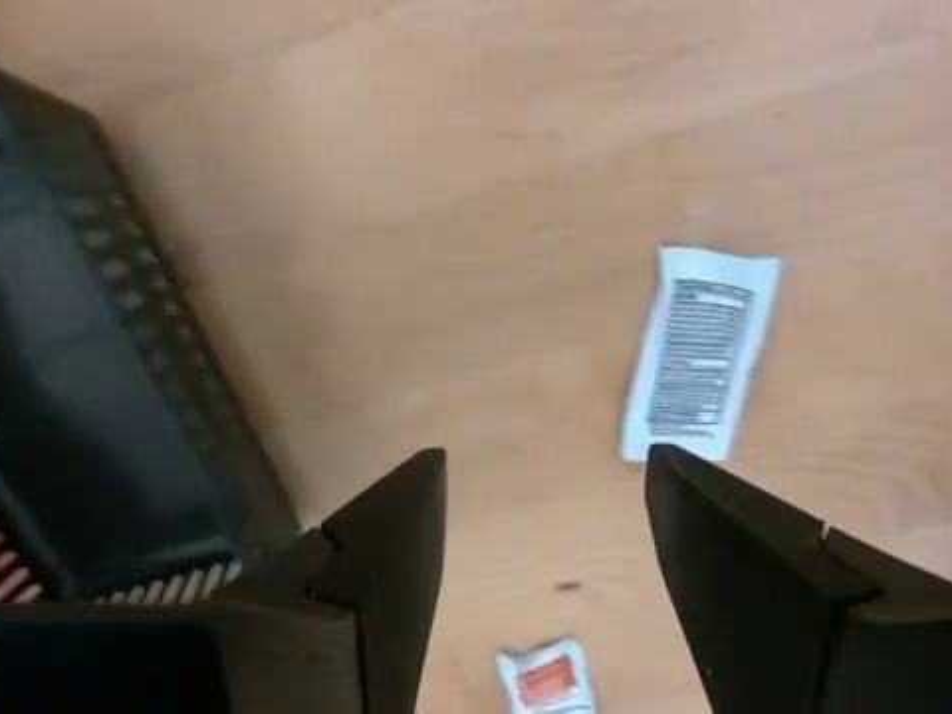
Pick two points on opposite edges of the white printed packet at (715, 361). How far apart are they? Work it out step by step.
True size ~ 3.3 cm
Opposite edges: (644, 346), (754, 370)
Size in pixels = sqrt((754 - 644)**2 + (370 - 346)**2) = 113 px
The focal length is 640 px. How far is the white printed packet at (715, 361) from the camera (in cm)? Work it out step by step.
Distance from the camera = focal length * true size / size in pixels = 640 * 3.3 / 113 = 18.7 cm
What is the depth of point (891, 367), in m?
0.18
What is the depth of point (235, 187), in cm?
16.6
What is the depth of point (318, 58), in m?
0.15
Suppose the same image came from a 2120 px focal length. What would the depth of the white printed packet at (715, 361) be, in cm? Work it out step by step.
Distance from the camera = focal length * true size / size in pixels = 2120 * 3.3 / 113 = 61.9 cm
